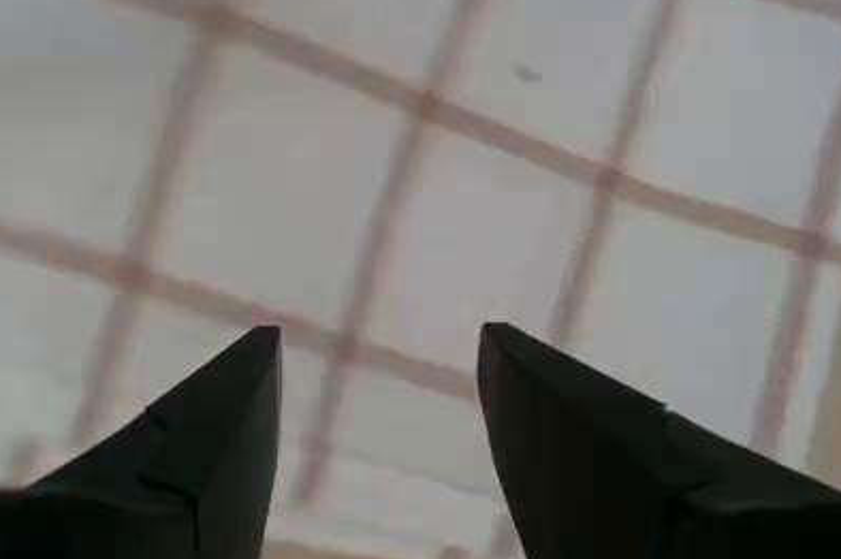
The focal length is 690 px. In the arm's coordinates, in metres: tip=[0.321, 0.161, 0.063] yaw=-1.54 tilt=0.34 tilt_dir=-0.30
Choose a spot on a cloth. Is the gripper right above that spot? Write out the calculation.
Cloth: at (94, 105)
Spot straight below the gripper: (335, 309)
Error right in the picture ≈ -0.059 m
Error up in the picture ≈ 0.050 m
Picture right, in the arm's axes = (cos(yaw), sin(yaw)) = (cos(-1.54), sin(-1.54)) = (0.031, -1.000)
Picture up, in the arm's axes = (-sin(yaw), cos(yaw)) = (1.000, 0.031)
Move = error right × picture right + error up × picture up = -0.059 × (0.031, -1.000) + 0.050 × (1.000, 0.031) = (0.048, 0.061) m
Target = tip + move = (0.321, 0.161) + (0.048, 0.061) = (0.369, 0.222) m
Length of the move = √(0.048² + 0.061²) = 0.078 m
Lined up (within 0.02 m)? 0.078 ≥ 0.02, so no
